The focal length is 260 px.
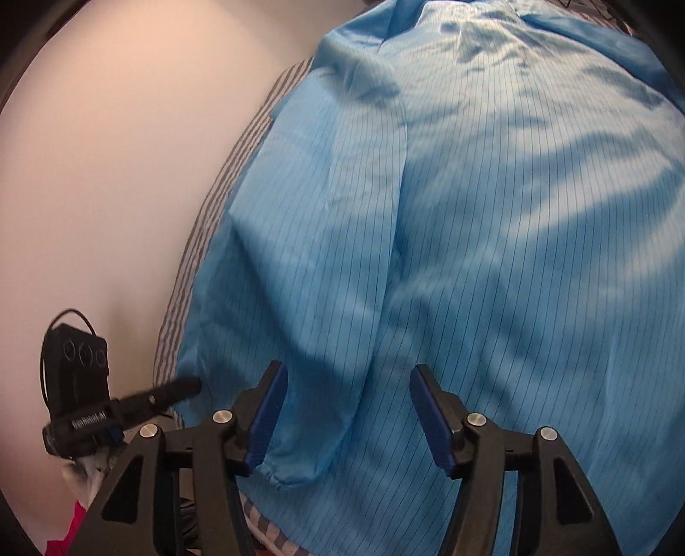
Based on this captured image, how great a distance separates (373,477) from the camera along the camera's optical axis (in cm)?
12.8

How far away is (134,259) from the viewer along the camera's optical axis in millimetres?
332

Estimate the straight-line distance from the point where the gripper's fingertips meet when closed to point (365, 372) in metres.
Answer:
0.020

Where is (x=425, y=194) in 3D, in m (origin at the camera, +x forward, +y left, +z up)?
(0.157, -0.053, 0.065)

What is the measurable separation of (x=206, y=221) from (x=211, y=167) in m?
0.139

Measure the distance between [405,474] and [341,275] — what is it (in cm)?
12.5

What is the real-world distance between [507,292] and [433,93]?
7.59 inches

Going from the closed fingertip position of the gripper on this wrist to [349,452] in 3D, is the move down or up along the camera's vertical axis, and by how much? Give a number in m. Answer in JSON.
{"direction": "down", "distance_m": 0.061}

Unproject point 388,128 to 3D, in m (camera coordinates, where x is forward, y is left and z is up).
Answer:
(0.192, -0.039, 0.144)

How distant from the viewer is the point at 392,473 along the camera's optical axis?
0.404 ft

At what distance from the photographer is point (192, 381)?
16.3 cm

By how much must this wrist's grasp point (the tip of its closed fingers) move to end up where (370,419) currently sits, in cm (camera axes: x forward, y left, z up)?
(1.1, -1.5, -3.6)

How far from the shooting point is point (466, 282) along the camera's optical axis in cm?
12.7

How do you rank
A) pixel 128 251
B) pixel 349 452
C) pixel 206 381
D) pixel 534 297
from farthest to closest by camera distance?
pixel 128 251 > pixel 206 381 > pixel 349 452 > pixel 534 297

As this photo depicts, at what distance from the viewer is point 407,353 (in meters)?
0.139

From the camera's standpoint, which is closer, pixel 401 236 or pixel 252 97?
pixel 401 236

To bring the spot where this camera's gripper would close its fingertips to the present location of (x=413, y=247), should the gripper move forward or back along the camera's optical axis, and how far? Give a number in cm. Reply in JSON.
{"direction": "forward", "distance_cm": 2.5}

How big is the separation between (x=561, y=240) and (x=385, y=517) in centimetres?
18.5

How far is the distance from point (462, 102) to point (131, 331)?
547 millimetres

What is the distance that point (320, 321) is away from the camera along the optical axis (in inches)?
5.95

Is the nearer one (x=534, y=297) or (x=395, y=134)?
(x=534, y=297)

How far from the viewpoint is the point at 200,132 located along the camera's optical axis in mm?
367

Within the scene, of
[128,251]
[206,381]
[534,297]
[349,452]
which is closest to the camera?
[534,297]

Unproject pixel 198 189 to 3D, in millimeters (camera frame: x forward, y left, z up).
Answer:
(400, 266, 193)

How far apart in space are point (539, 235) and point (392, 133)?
0.144 m

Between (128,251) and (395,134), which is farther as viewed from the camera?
(128,251)

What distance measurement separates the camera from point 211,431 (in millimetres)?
65
